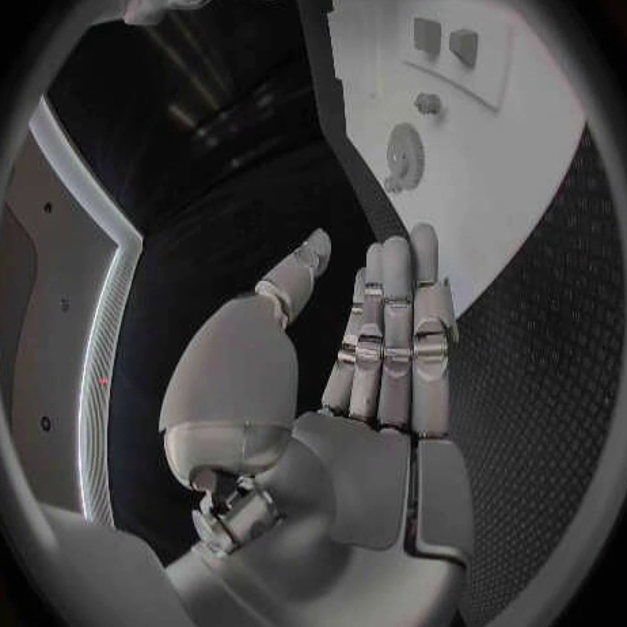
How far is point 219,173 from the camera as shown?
105.5 cm

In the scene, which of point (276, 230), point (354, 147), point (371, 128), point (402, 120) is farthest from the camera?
point (276, 230)

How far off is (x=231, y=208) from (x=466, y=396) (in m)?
1.257

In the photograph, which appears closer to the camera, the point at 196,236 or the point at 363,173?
the point at 363,173

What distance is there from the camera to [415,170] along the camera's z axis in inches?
6.07

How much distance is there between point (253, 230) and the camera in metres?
0.926

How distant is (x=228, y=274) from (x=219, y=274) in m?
0.064

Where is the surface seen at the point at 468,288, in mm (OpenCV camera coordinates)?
(147, -18, 138)

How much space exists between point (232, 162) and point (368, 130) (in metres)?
1.176

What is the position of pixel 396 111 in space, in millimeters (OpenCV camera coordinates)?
(97, -186, 152)

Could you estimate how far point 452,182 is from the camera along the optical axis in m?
0.120

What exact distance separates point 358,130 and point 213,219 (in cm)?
107.2

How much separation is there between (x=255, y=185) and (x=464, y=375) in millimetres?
1248

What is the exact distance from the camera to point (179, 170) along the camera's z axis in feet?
3.060

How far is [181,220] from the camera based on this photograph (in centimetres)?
112.1

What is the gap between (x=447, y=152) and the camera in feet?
0.368

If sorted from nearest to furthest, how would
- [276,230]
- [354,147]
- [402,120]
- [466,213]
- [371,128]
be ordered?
[466,213] < [402,120] < [371,128] < [354,147] < [276,230]

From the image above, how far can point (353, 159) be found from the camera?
34.3cm

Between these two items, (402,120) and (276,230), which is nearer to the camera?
(402,120)

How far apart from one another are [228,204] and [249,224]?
272 millimetres

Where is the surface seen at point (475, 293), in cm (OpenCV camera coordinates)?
(14.8, -1.3, 13.0)

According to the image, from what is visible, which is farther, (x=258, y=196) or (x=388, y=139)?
(x=258, y=196)

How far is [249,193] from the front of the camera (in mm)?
1027
